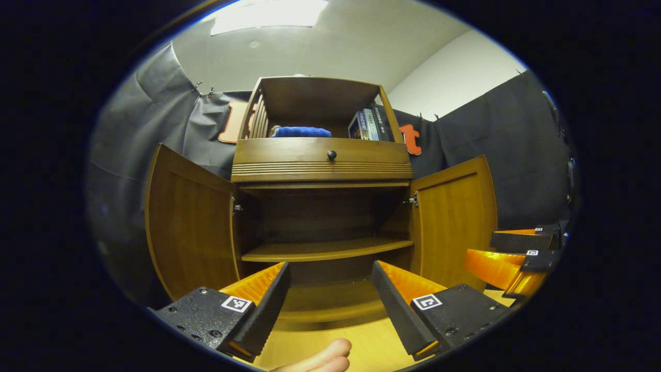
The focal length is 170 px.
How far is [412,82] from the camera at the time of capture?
145.3cm

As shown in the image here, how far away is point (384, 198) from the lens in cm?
68.5

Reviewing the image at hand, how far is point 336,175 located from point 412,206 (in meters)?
0.266

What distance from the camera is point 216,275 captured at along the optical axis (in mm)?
238

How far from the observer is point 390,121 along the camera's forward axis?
584 mm

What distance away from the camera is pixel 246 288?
8.5 centimetres

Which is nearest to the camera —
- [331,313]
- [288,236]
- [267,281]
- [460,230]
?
[267,281]

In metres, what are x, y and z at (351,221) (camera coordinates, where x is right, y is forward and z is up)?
(0.109, 0.793, -0.182)

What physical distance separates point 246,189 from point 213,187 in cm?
12.3

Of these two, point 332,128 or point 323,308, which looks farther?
point 332,128

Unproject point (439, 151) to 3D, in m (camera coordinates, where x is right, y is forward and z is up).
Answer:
(0.859, 1.062, 0.331)

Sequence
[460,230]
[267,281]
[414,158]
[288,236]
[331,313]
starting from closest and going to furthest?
[267,281] → [460,230] → [331,313] → [288,236] → [414,158]

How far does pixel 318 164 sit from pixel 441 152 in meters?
1.137

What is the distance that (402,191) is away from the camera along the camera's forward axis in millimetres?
540

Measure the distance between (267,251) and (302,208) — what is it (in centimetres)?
31.9

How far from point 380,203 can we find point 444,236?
0.399 meters

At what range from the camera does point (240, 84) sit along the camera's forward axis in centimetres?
109.8

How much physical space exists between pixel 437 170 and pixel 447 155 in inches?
7.19

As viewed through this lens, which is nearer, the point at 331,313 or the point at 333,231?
the point at 331,313

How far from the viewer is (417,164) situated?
1.030 m

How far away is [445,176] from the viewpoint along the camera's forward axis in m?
0.328

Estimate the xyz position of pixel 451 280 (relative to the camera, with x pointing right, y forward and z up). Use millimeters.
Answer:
(307, 267, -264)
